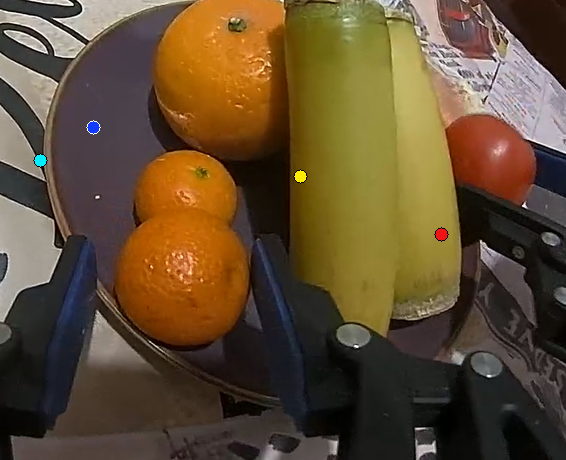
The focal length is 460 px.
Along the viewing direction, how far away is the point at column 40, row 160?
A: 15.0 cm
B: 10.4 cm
A

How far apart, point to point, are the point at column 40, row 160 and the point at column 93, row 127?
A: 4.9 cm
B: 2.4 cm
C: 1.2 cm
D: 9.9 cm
B

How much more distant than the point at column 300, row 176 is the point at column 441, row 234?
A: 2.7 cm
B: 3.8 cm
A

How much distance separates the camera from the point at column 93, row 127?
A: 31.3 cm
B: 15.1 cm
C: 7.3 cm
B

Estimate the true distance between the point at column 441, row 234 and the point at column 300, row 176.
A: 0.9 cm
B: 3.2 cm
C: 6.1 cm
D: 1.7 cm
C

